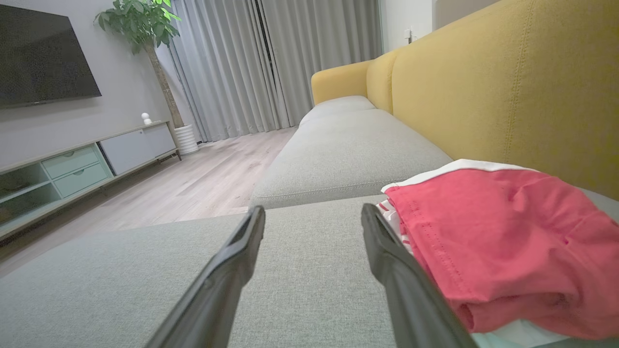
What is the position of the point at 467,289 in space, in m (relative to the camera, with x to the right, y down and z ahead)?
(0.104, 0.063, 0.155)

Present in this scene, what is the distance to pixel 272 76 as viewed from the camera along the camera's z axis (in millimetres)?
3397

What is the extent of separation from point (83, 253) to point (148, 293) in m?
0.274

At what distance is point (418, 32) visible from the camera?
5.496 ft

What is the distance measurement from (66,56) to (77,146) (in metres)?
0.916

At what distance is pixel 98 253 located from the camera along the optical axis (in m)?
0.409

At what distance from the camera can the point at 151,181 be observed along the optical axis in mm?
2269

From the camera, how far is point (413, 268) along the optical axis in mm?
73

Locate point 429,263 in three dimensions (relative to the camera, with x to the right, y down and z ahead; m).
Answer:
(0.087, 0.051, 0.172)

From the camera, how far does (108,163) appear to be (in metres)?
1.996

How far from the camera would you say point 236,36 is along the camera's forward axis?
3.221 meters

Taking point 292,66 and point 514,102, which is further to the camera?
point 292,66

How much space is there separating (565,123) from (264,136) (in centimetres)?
320.4

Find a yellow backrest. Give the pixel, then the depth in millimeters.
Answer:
(507, 87), 436 millimeters

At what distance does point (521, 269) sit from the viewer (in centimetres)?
14.9

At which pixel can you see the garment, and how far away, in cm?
(498, 236), 17.4 cm

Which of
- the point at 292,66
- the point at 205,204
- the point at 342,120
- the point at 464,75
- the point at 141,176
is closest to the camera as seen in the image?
the point at 464,75

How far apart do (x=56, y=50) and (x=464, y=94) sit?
9.796 ft
